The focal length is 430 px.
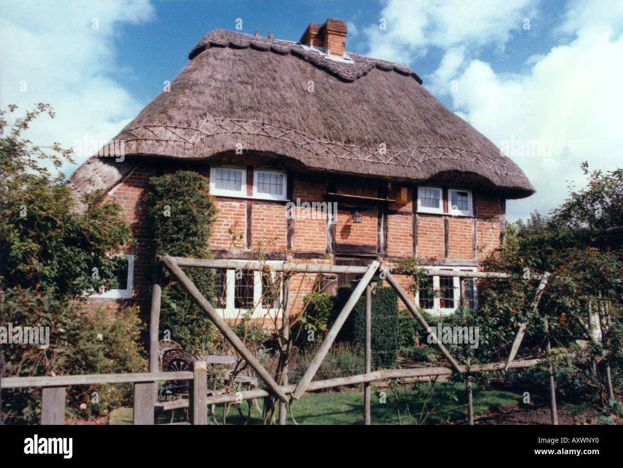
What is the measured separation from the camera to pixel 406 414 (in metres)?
5.16

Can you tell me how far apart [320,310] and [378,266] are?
445 cm

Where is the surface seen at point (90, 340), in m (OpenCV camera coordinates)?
(-2.71, 1.31, 5.27)

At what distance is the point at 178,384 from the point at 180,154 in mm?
4532

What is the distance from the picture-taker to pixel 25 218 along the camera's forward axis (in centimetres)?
491

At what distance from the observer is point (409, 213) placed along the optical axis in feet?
33.7

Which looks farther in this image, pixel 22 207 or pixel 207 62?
pixel 207 62

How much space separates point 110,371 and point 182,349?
1.79 m

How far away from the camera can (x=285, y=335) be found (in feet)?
12.5

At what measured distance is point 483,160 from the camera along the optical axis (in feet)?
34.8

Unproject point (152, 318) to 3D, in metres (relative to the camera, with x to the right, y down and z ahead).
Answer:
(-1.39, 0.74, 3.76)

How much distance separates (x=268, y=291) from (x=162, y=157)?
4.79 metres

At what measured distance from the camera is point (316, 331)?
26.6ft

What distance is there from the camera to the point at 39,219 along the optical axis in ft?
16.4

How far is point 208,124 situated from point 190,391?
20.4ft

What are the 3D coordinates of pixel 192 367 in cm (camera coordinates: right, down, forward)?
(-86, 97, 312)

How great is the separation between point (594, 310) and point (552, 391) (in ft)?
4.11

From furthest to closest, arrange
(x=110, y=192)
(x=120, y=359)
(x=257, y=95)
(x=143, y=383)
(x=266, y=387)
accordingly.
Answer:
(x=257, y=95) > (x=110, y=192) > (x=120, y=359) > (x=266, y=387) > (x=143, y=383)

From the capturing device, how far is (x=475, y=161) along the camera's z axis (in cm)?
1045

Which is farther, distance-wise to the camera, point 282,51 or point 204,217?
point 282,51

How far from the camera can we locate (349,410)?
5449 mm

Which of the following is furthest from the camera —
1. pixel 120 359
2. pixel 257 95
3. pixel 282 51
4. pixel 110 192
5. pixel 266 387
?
pixel 282 51

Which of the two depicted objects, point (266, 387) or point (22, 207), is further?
point (22, 207)
